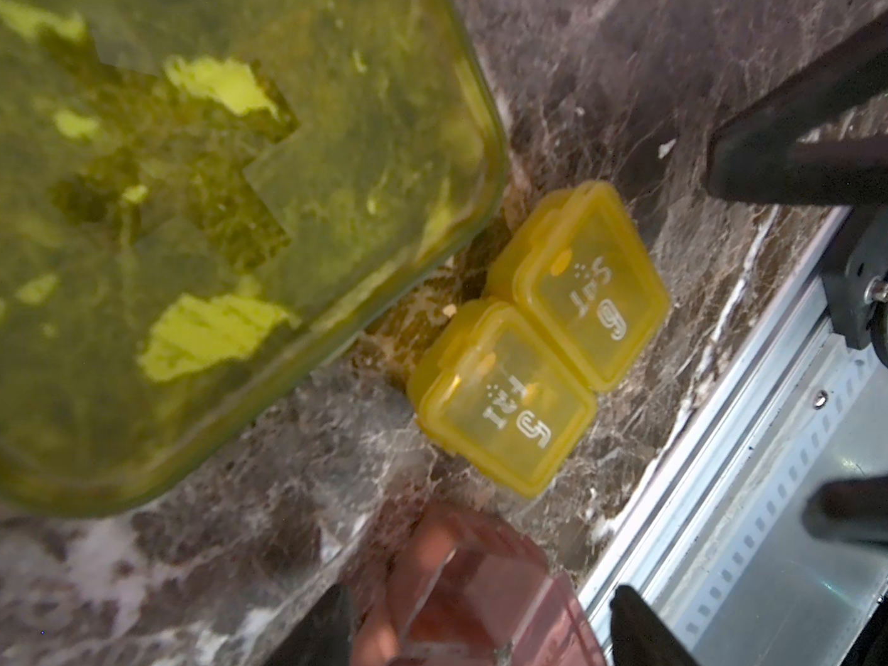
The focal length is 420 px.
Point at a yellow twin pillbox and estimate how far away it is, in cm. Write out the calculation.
Pixel: (536, 338)
Edge pixels: (462, 454), (629, 217)
Size in pixels = √((629 − 462)² + (454 − 217)²) = 290 px
Actual size ≈ 5.7 cm
Distance = focal length × actual size / size in pixels = 420 × 5.7 / 290 = 8.3 cm
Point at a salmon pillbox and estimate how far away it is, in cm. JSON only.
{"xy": [472, 645], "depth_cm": 11.3}
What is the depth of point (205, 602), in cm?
9.3
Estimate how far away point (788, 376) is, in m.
0.203
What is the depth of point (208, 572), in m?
0.092
